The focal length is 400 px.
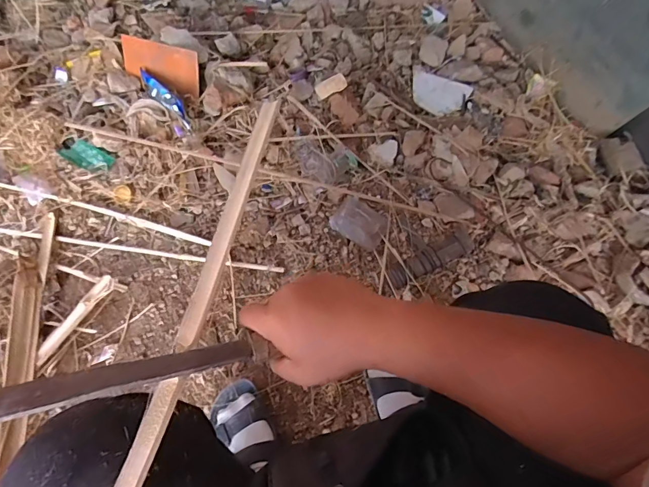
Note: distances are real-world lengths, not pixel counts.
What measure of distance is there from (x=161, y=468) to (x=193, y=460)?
0.102 ft

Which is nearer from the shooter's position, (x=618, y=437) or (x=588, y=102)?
(x=618, y=437)

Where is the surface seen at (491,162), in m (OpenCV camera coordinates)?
(0.406, -0.196, 0.958)

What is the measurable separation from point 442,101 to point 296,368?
96.5 cm

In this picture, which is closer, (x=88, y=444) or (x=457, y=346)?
(x=457, y=346)

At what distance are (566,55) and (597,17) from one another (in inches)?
4.31

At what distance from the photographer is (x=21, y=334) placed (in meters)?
0.751

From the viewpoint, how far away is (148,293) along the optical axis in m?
0.836

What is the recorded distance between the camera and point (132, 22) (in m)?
1.153

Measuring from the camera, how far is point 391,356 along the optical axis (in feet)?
1.027

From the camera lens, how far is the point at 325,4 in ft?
3.976

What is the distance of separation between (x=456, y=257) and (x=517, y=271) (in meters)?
0.128

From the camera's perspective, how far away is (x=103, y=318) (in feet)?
2.671

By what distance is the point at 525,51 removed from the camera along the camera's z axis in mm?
1140

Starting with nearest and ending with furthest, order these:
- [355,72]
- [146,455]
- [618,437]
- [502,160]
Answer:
[618,437] → [146,455] → [502,160] → [355,72]

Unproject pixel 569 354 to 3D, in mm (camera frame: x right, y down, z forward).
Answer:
(183, 82, 293)

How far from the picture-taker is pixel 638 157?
880 millimetres

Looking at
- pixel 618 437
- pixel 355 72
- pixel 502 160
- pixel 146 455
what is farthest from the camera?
pixel 355 72

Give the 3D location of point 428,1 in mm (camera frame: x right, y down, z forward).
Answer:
(328, -758, 1246)

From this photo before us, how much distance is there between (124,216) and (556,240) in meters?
0.948

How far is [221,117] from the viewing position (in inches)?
38.35

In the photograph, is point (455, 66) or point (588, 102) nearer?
point (588, 102)

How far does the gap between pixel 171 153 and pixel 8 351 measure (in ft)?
1.628
